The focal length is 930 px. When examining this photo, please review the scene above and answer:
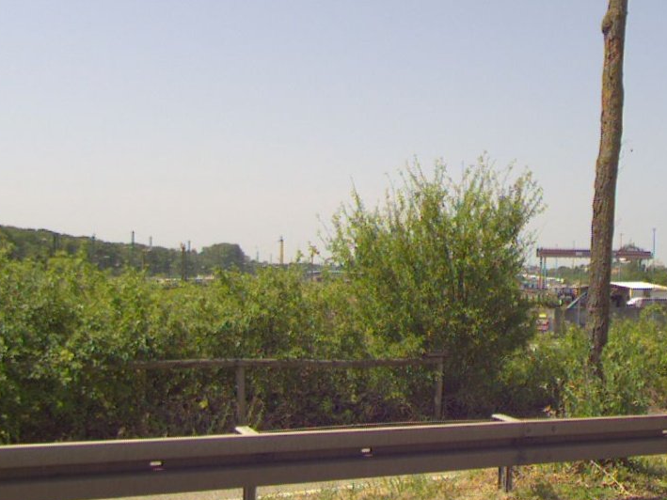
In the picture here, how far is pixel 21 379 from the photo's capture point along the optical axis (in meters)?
7.97

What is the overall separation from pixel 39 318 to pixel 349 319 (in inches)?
156

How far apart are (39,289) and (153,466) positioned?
3.60 metres

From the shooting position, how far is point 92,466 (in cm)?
496

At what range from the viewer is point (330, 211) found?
11393 millimetres

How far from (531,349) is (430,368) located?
9.76 ft

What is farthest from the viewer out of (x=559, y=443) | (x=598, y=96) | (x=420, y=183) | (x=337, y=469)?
(x=420, y=183)

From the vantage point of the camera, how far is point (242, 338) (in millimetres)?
9188

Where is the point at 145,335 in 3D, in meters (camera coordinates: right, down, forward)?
(-1.71, 0.75, 8.58)

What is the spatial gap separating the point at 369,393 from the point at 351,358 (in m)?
0.47

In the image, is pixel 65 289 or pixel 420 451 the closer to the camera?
pixel 420 451

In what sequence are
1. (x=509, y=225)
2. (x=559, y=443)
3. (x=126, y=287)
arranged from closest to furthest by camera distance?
(x=559, y=443)
(x=126, y=287)
(x=509, y=225)

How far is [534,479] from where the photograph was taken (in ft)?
22.3

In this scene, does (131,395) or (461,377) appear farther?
(461,377)

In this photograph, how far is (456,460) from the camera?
6.01 metres

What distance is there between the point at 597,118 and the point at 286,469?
3.96m

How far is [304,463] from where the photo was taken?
552 cm

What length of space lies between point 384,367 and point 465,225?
6.19 ft

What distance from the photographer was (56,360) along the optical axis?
7911 mm

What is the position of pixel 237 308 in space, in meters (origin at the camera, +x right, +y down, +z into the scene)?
(-0.95, 0.57, 9.34)

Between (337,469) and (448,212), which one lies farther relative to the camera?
(448,212)

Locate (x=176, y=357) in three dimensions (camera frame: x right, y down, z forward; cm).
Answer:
(-143, 95, 855)

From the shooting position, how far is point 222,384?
30.8 feet
